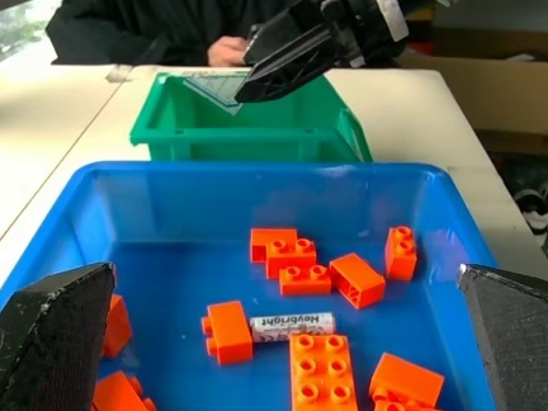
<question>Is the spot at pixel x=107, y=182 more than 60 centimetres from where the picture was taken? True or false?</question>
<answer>False.</answer>
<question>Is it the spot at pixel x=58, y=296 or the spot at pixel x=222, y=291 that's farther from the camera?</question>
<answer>The spot at pixel x=222, y=291.</answer>
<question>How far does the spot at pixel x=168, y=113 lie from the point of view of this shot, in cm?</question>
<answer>Around 40.1 centimetres.</answer>
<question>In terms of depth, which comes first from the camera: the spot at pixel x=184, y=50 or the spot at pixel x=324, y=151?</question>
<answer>The spot at pixel x=324, y=151.</answer>
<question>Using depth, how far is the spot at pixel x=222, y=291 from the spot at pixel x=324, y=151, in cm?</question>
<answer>Around 11.1 centimetres.</answer>
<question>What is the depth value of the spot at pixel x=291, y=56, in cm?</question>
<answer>Around 31.8 centimetres.</answer>
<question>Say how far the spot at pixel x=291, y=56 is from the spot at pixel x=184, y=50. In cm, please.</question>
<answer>Around 57.8 centimetres.</answer>
